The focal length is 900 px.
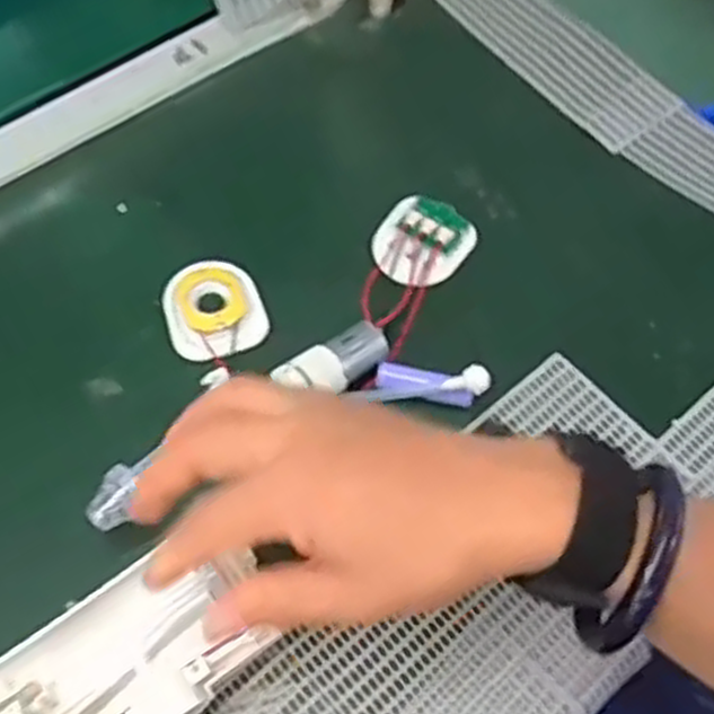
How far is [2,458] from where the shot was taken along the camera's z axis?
477 mm

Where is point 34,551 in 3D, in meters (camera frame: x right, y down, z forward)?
(-0.167, 0.100, 0.474)

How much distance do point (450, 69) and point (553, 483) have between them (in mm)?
346

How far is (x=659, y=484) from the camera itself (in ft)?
1.02

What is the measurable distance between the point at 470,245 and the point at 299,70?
0.555 feet

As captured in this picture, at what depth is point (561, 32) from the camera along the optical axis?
0.60 metres

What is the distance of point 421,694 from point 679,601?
0.438 feet

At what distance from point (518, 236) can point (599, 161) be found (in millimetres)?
73

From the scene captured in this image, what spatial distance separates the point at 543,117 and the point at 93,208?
28.0cm

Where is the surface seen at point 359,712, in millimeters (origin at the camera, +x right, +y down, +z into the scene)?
(1, 152, 389)

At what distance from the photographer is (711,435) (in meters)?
0.46

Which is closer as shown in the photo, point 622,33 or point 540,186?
point 540,186

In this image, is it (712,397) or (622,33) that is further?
(622,33)

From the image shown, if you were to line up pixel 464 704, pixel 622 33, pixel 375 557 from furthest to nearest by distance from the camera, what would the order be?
pixel 622 33, pixel 464 704, pixel 375 557

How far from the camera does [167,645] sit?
371 mm

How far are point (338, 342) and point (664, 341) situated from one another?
181 millimetres

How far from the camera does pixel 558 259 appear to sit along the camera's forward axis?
0.52 metres

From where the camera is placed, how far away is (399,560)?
28.8 cm

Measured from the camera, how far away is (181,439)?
340 mm

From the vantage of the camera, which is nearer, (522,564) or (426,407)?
(522,564)

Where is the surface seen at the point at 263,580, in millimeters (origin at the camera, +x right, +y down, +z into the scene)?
(-32, 77, 313)

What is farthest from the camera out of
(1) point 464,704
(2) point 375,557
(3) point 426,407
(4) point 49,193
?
(4) point 49,193

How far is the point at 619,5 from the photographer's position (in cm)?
194.8
